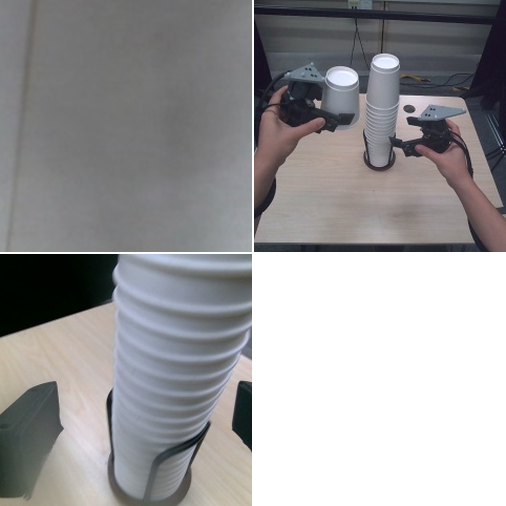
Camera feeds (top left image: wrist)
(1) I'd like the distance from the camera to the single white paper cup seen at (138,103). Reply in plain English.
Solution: The z-distance from the camera to the single white paper cup seen at (138,103) is 47 mm.
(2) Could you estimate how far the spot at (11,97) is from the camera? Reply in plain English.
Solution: The camera is separated from the spot at (11,97) by 47 mm.
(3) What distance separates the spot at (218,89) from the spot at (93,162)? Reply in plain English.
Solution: From the spot at (218,89) to the spot at (93,162) it is 16 mm.
